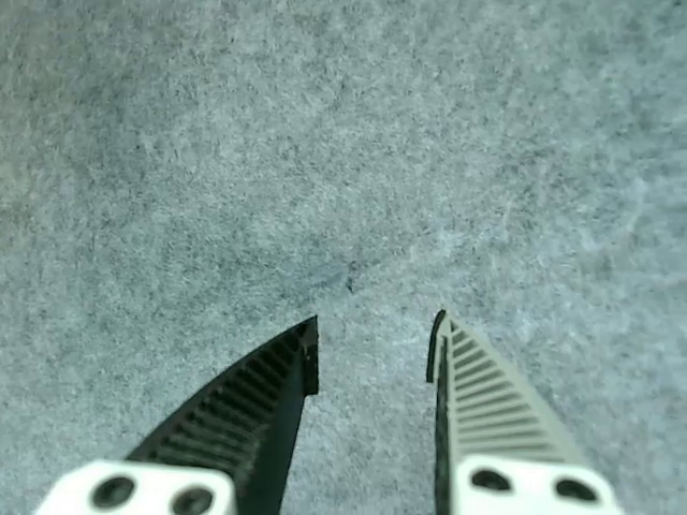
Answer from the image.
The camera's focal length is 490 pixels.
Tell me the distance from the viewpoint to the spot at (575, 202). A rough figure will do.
0.14 meters

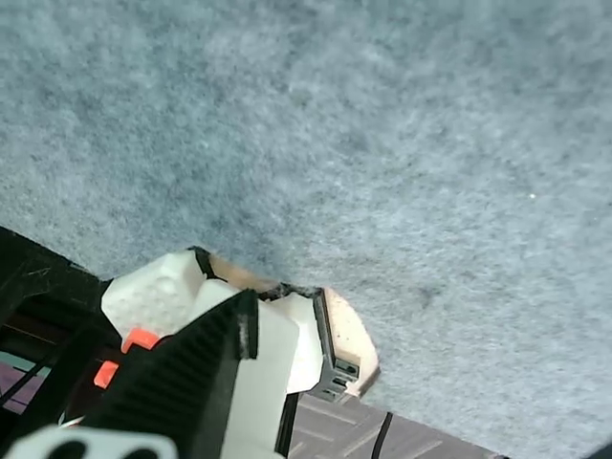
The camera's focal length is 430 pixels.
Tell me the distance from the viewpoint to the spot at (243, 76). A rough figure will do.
0.13 meters

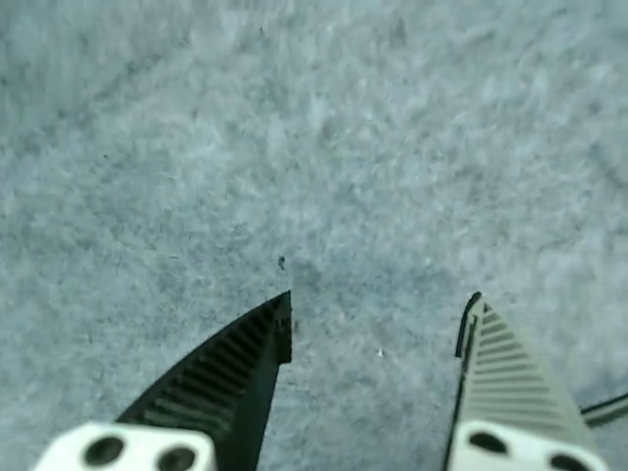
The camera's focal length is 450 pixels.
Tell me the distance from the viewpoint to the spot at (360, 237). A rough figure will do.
0.13 meters

